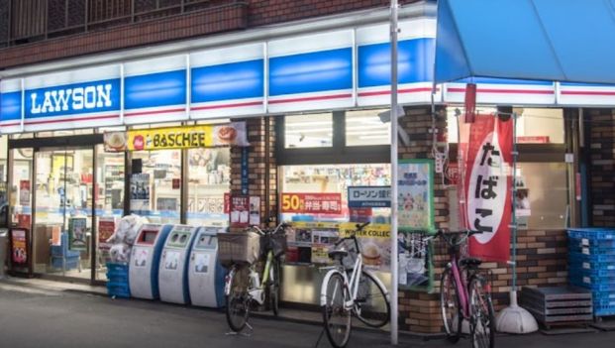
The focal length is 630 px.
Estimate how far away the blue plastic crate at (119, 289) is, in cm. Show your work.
Endpoints: (106, 290), (129, 290)
True size ≈ 37.6 cm
Size in pixels = 129 - 106 = 23 px
Distance = focal length · true size / size in pixels = 630 · 37.6 / 23 = 1029.9 cm
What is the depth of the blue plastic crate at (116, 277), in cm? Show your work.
Endpoints: (106, 276), (128, 277)
True size ≈ 36.3 cm
Size in pixels = √((128 - 106)² + (277 - 276)²) = 22 px
Distance = focal length · true size / size in pixels = 630 · 36.3 / 22 = 1039.5 cm
